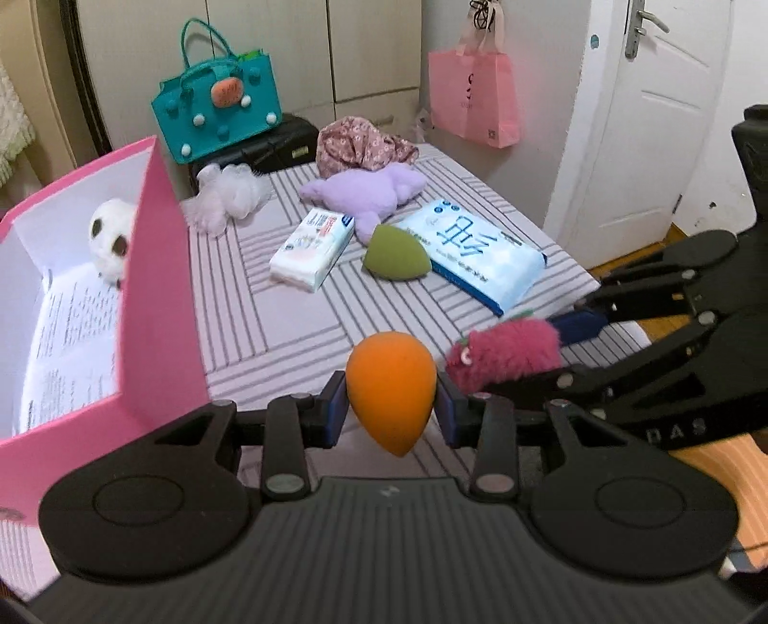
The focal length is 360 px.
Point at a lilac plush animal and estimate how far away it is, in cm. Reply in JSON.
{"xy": [364, 192], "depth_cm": 30.9}
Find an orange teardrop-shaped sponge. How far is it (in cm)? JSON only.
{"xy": [391, 389], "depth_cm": 12.6}
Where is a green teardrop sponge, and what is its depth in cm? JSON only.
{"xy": [396, 254], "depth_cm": 26.1}
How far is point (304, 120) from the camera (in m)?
0.853
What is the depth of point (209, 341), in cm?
23.6
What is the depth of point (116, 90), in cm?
60.3
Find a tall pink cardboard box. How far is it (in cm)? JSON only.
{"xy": [158, 307], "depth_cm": 16.3}
